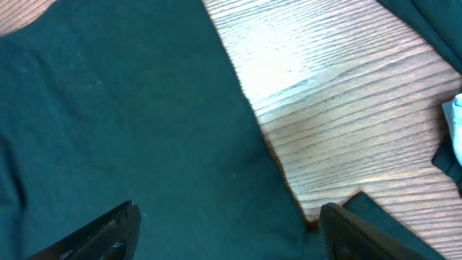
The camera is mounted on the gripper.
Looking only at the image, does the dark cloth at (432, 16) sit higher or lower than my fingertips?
Higher.
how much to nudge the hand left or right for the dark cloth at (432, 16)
18.1 cm to the right.
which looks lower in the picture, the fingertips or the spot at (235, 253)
The spot at (235, 253).
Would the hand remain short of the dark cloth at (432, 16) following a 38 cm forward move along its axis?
No.
